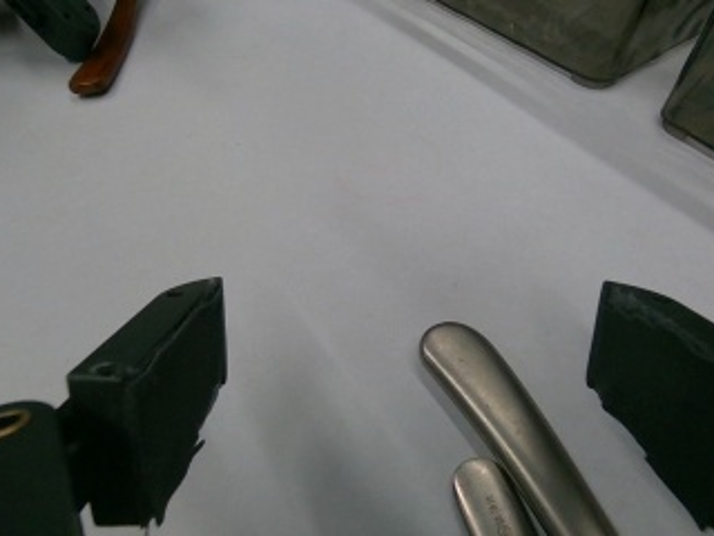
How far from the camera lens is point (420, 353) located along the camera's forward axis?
0.427ft

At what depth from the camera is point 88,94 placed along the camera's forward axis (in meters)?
0.219

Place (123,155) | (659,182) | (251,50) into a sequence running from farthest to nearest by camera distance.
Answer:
1. (251,50)
2. (123,155)
3. (659,182)

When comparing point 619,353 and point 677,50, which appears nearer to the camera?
point 619,353

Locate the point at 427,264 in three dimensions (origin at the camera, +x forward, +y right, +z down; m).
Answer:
(0.149, 0.022, -0.001)

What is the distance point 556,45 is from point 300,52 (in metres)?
0.114

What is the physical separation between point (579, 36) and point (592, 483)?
6.47 inches

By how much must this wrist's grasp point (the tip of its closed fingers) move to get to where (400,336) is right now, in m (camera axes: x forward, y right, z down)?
(0.023, 0.003, 0.012)

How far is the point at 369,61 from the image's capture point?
219 millimetres

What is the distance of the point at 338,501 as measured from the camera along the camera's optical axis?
11.1cm

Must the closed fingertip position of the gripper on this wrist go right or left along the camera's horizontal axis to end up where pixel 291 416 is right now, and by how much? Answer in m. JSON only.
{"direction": "left", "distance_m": 0.026}

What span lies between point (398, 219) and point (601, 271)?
0.210ft

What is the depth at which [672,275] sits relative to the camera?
0.141m

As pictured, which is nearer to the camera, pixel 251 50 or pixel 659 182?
pixel 659 182

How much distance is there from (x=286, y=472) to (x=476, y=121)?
14.4 cm

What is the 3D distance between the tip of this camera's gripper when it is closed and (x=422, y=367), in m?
0.028

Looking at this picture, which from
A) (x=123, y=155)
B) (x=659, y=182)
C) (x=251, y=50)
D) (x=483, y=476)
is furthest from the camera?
(x=251, y=50)

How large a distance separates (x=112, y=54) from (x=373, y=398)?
0.208 meters

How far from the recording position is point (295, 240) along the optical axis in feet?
0.523

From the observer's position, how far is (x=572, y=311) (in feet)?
0.447

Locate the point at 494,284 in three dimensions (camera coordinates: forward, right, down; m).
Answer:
(0.144, 0.041, 0.005)

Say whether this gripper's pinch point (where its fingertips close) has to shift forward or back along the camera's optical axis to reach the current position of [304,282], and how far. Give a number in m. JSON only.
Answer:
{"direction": "forward", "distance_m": 0.036}

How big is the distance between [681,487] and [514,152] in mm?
129

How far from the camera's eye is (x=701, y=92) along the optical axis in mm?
163

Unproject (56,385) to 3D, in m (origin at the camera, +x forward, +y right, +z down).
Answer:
(0.133, -0.083, 0.032)

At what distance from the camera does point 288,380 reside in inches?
5.11

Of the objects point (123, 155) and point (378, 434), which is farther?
point (123, 155)
